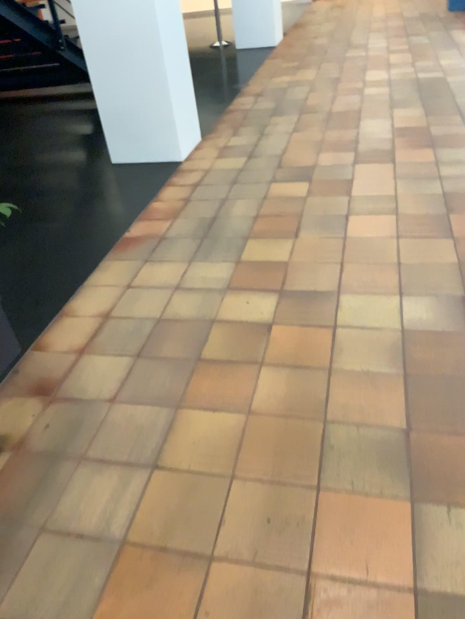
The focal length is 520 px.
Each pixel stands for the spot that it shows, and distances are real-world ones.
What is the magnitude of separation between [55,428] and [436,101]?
165 inches

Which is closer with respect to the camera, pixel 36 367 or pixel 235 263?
pixel 36 367

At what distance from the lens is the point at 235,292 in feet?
7.72

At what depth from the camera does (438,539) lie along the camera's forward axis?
1328 mm

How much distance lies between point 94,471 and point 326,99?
4283 millimetres

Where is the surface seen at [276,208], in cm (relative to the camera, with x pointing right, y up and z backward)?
(26, 55, -304)

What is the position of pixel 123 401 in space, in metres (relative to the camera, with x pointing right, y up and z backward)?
(-0.39, -0.35, -1.86)

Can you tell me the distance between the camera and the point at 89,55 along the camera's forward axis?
359cm

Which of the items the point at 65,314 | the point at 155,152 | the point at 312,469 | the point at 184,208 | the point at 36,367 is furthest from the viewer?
the point at 155,152

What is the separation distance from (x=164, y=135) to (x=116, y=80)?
1.62 ft

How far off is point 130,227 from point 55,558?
2.01 m

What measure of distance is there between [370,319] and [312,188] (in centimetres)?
136

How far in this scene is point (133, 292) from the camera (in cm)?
245

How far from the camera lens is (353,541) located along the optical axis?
134cm

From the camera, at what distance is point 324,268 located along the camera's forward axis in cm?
244

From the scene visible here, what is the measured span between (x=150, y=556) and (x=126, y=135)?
10.5 ft

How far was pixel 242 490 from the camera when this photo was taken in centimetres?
150

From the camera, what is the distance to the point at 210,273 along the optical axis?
2521 mm

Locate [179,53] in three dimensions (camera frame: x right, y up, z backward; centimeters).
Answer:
(-37, 176, -368)

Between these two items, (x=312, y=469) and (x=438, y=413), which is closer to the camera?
(x=312, y=469)

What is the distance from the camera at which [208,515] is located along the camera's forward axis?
1.46 m

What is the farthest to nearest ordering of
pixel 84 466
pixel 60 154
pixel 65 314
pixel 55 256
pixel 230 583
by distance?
pixel 60 154 > pixel 55 256 > pixel 65 314 > pixel 84 466 > pixel 230 583
